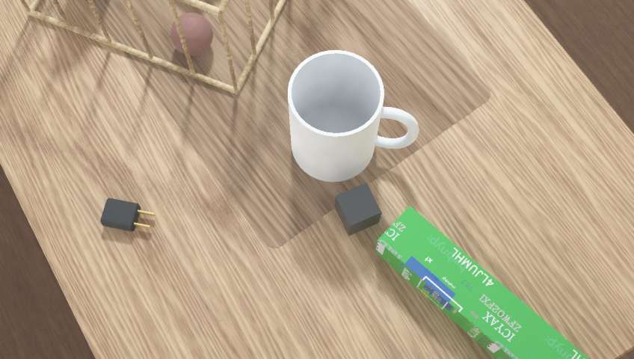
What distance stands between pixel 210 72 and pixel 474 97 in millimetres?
270

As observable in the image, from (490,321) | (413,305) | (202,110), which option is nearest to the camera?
(490,321)

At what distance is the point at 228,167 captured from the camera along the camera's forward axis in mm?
735

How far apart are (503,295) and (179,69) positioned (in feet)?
1.263

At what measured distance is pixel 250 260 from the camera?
2.304ft

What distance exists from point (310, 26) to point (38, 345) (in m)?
1.051

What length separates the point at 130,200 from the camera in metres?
0.723

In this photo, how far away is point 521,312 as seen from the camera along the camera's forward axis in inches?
25.51

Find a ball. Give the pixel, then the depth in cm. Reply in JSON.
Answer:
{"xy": [193, 34], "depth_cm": 74.2}

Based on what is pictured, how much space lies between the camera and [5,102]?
0.759m

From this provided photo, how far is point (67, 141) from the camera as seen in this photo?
0.744 meters

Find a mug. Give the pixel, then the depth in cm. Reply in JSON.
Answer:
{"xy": [339, 107], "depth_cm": 75.4}

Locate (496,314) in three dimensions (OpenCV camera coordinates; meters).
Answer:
(0.154, 0.116, 0.647)

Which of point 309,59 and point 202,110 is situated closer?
point 309,59

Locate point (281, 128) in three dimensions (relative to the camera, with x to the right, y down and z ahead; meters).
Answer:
(-0.035, -0.051, 0.750)

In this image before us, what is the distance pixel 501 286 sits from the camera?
0.656 meters

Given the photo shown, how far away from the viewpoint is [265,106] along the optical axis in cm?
75.8

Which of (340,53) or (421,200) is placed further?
(421,200)

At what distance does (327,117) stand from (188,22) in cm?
16.6
